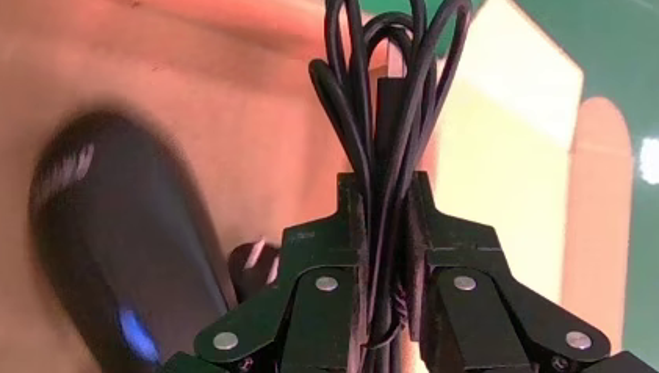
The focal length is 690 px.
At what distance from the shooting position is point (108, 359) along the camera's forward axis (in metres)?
0.243

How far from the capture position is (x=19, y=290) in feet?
0.798

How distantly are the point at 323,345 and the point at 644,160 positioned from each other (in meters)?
0.455

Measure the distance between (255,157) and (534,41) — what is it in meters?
0.191

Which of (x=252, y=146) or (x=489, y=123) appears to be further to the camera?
(x=489, y=123)

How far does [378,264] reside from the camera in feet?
0.461

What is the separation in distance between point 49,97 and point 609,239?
1.146 feet

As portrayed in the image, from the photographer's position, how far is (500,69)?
0.378 metres

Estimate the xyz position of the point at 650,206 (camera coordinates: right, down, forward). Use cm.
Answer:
(23.1, 1.4, 48.6)

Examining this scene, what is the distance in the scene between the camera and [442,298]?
0.354 ft

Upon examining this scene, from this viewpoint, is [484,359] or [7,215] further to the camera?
[7,215]

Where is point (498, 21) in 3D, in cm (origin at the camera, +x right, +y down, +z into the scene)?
(9.3, -9.1, 37.5)

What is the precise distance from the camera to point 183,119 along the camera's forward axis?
283 mm

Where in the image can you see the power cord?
(390, 44)

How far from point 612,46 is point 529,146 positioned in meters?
0.134

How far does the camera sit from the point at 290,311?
111mm

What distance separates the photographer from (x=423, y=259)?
123 millimetres

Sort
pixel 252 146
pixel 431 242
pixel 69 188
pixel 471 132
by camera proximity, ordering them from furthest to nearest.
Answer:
1. pixel 471 132
2. pixel 252 146
3. pixel 69 188
4. pixel 431 242
